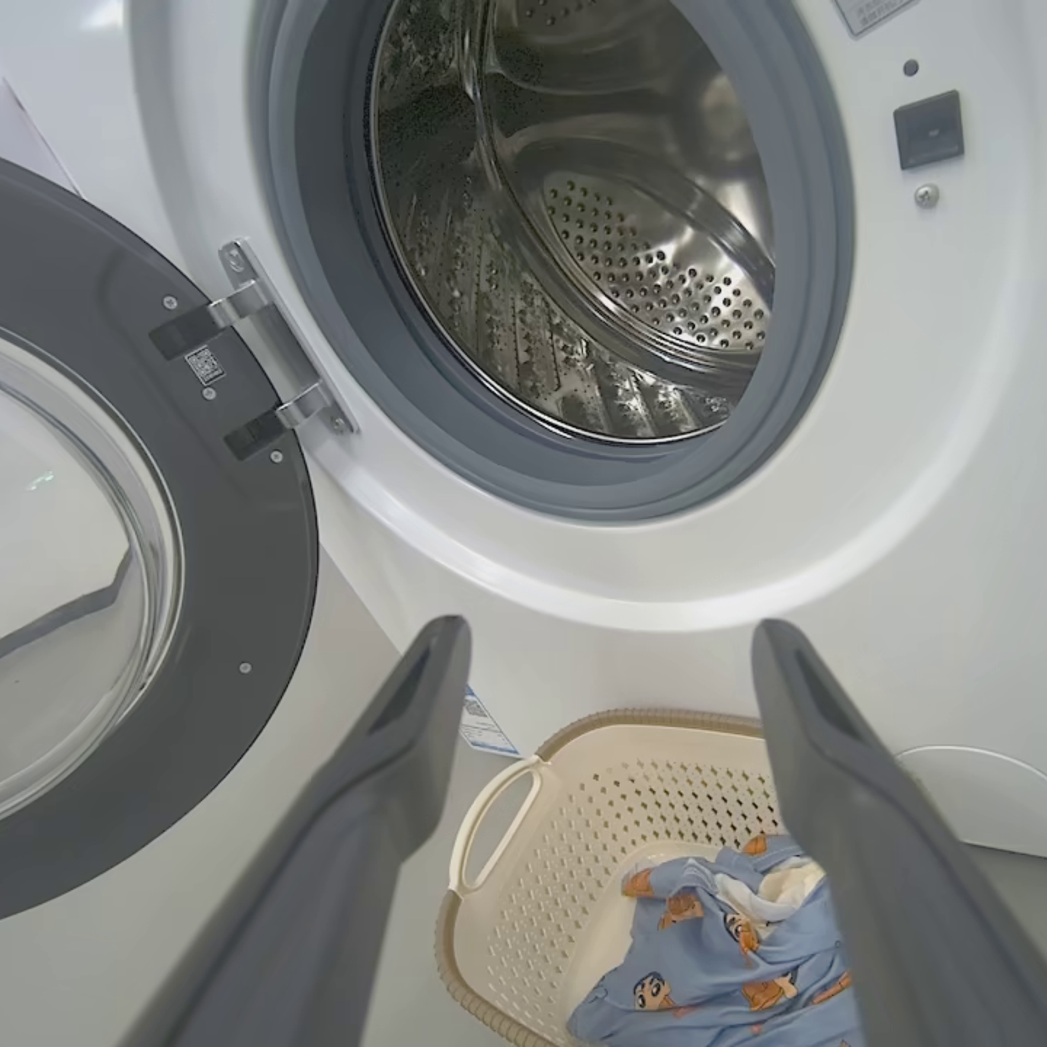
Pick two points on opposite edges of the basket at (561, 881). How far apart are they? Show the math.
Actual size: about 25.0 cm
Endpoints: (451, 995), (722, 717)
Size in pixels = sqrt((722 - 451)^2 + (995 - 717)^2) = 388 px
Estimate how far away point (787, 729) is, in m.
0.091
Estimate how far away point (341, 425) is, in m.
0.526
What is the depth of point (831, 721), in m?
0.088
